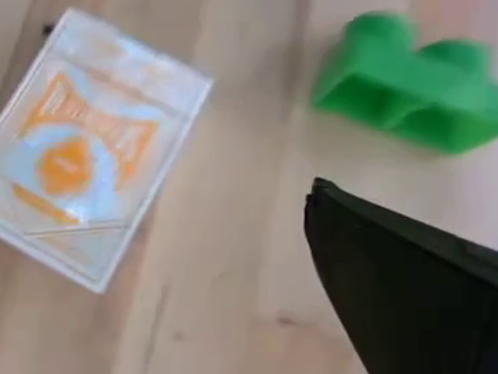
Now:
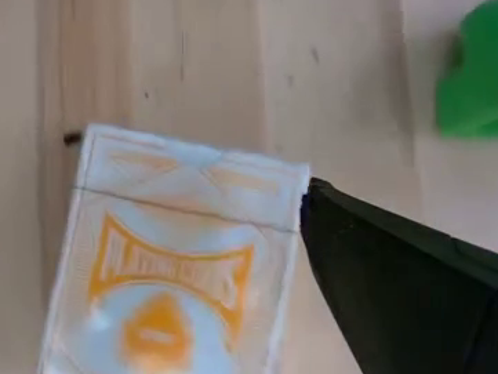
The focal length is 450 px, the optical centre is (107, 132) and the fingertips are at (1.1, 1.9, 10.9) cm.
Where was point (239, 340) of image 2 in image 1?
[126, 183]
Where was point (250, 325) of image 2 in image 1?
[138, 175]
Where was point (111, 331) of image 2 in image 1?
[33, 153]
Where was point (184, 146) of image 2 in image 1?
[131, 44]
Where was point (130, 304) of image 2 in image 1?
[54, 137]
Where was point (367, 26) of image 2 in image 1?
[283, 23]
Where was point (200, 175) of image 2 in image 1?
[137, 65]
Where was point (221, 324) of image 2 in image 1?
[117, 169]
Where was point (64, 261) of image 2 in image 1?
[15, 96]
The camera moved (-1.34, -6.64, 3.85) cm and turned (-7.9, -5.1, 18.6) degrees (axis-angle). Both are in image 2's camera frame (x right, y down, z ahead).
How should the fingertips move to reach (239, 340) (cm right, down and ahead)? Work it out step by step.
Match in image 1: (126, 183)
Lens distortion: small
Without the rotation = (126, 183) rotated by (7.9, 5.1, -18.6) degrees = (171, 107)
Shift in y = 107 - 340 = -233 px
Pixels from centre = 107 - 132 = -25 px
Depth = (focal length · move down - pixels from centre · move ahead) / shift = (450 · (-6.64) - (-25) · 3.85) / (-233) = (-2988 - (-96.25)) / (-233) = -2891.75 / (-233) = 12.4 cm
Right of the camera = (x - centre x) · depth / focal length = (239 - 107) · 12.4 / 450 = 3.6 cm
Down from the camera = (y - centre y) · depth / focal length = (340 - 132) · 12.4 / 450 = 5.7 cm
Offset = (right, down, depth) - fingertips = (3.6, 5.7, 12.4) - (1.1, 1.9, 10.9) = (2.5, 3.8, 1.5) cm
Between the fingers? no
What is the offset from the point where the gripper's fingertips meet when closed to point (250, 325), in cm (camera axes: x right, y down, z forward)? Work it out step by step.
Match in image 1: (138, 175)
Lens distortion: small
Without the rotation = (138, 175) rotated by (7.9, 5.1, -18.6) degrees = (180, 95)
Shift in y = 95 - 325 = -230 px
Pixels from centre = 95 - 132 = -37 px
Depth = (focal length · move down - pixels from centre · move ahead) / shift = (450 · (-6.64) - (-37) · 3.85) / (-230) = (-2988 - (-142.45)) / (-230) = -2845.55 / (-230) = 12.4 cm
Right of the camera = (x - centre x) · depth / focal length = (250 - 107) · 12.4 / 450 = 3.9 cm
Down from the camera = (y - centre y) · depth / focal length = (325 - 132) · 12.4 / 450 = 5.3 cm
Offset = (right, down, depth) - fingertips = (3.9, 5.3, 12.4) - (1.1, 1.9, 10.9) = (2.8, 3.4, 1.5) cm
Between the fingers? no
